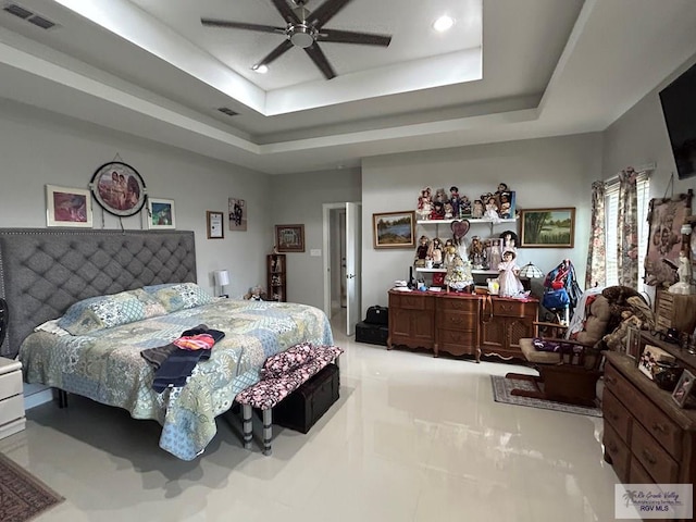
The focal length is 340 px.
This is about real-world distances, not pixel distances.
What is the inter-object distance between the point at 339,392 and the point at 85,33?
3507 millimetres

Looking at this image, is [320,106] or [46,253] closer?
[46,253]

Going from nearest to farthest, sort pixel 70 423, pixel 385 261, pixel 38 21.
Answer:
pixel 38 21 < pixel 70 423 < pixel 385 261

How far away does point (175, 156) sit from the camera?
4.38m

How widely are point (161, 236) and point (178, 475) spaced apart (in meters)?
2.83

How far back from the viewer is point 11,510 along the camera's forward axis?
1892 millimetres

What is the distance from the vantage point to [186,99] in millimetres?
3506

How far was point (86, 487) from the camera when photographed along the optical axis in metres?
2.07

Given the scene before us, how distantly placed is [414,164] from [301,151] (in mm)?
1579

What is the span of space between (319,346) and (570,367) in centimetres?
229

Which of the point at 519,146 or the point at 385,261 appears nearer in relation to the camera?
the point at 519,146

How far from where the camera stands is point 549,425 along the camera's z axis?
2.72 m

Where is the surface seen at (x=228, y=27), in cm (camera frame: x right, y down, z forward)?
(-83, -162, 234)

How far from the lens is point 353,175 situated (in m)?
5.68

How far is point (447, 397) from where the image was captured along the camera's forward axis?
3.21m

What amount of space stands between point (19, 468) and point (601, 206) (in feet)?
18.0

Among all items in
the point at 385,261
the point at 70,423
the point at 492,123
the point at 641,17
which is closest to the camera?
the point at 641,17

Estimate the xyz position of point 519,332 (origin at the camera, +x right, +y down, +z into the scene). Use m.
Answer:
(1.98, 0.82, 3.89)

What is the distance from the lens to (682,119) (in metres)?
2.17

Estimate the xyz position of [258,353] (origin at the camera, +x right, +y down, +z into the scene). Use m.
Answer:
(-0.71, 0.74, 2.66)

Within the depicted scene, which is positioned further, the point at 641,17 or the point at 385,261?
the point at 385,261

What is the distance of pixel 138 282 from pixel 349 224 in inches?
111

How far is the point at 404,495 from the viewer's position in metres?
2.00
